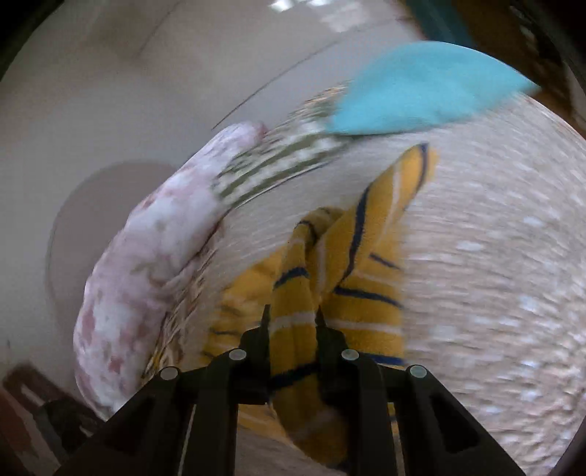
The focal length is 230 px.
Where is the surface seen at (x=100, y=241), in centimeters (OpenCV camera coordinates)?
(-118.4, -6.5, 104.7)

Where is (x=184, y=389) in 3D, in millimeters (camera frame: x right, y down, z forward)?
(-37, 49, 63)

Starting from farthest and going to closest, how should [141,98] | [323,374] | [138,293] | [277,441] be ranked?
[141,98] > [138,293] > [277,441] > [323,374]

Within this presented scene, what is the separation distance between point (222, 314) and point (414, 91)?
50.5 cm

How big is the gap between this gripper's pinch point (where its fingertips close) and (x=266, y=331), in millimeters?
33

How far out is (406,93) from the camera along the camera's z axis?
273 mm

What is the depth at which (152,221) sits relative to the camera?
1.796 feet

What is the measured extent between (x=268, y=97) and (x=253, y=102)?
15.6cm

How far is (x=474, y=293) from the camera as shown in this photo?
157 mm

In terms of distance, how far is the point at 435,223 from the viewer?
22.9 cm

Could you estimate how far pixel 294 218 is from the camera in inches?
17.43

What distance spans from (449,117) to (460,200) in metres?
0.195

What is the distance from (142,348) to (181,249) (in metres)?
0.312

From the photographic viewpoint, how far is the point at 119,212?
1.192m

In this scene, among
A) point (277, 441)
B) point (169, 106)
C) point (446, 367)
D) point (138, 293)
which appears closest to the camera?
point (446, 367)

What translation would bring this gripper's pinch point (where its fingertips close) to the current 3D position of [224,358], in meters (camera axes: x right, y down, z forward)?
(-0.026, 0.005, -0.052)

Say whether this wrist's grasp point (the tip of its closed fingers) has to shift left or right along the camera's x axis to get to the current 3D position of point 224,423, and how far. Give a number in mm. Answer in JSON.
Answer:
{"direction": "left", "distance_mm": 19}

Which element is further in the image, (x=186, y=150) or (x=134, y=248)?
(x=186, y=150)

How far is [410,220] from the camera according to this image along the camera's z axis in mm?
257

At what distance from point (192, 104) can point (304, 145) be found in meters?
2.152

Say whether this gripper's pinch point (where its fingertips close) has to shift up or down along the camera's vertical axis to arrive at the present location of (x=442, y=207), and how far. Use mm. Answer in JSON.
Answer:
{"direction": "up", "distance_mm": 93}

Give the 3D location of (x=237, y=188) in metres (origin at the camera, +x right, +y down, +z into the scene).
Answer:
(-0.141, -0.174, 0.590)

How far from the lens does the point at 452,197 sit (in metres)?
0.228

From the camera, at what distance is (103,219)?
1082 mm

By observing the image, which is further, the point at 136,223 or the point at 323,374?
the point at 136,223

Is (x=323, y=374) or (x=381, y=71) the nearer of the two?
(x=323, y=374)

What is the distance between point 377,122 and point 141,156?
1.771m
